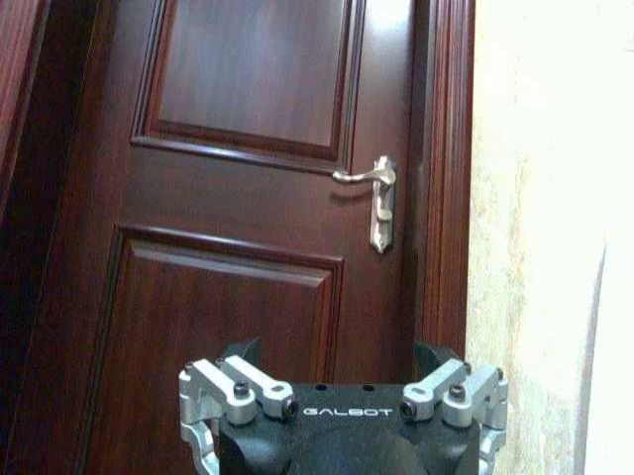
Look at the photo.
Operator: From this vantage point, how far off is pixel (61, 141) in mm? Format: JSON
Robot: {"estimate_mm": 616}
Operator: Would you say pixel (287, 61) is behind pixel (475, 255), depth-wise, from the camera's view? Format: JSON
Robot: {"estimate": true}
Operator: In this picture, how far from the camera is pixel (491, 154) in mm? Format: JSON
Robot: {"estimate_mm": 555}
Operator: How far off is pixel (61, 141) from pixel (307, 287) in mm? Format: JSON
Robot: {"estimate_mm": 520}
